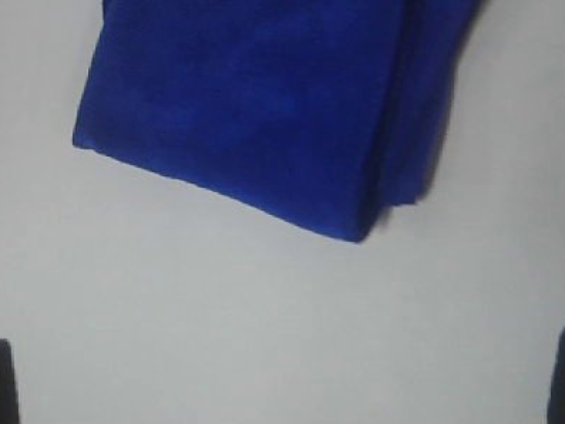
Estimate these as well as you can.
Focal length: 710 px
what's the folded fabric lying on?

a plain white surface

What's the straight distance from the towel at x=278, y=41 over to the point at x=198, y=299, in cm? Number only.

14.0

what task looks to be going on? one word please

folding

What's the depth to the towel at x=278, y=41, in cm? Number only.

32.1

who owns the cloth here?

can't tell from the photo

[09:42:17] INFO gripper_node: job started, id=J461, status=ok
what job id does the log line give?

the job id in the log is J461.

